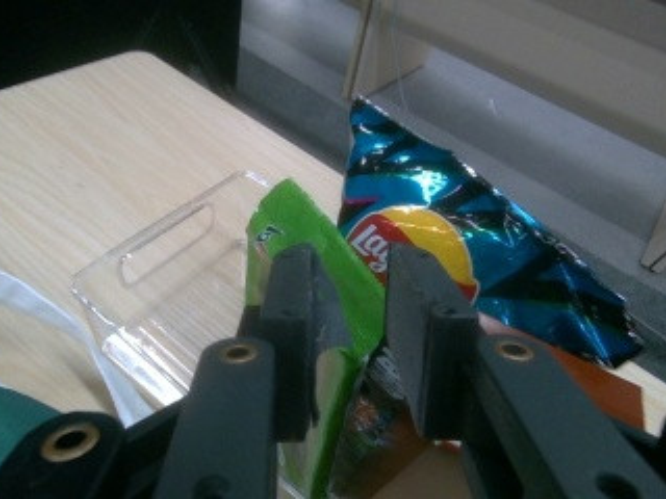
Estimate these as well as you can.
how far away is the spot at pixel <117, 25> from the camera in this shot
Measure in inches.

That's 49.6 in.

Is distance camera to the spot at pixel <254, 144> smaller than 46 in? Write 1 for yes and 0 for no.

1

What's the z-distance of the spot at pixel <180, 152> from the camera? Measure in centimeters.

Its depth is about 45.9 cm.

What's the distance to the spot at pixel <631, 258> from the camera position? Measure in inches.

Estimated at 57.1 in.

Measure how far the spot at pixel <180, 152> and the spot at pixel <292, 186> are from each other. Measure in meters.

0.273 m

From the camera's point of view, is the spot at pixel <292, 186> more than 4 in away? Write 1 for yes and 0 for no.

1

